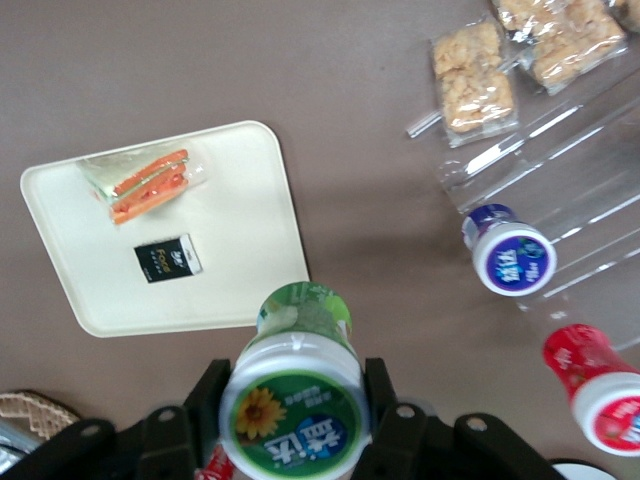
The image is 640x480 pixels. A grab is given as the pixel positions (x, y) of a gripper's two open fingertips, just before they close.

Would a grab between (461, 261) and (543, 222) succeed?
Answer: Yes

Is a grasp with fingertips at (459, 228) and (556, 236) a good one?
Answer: Yes

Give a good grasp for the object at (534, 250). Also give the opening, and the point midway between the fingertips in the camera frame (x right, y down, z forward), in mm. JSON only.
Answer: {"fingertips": [[464, 274], [548, 221]], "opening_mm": 77, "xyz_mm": [147, 7, 313]}

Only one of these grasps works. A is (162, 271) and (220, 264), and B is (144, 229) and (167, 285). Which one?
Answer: B

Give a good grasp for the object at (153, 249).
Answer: [[173, 227], [199, 278]]

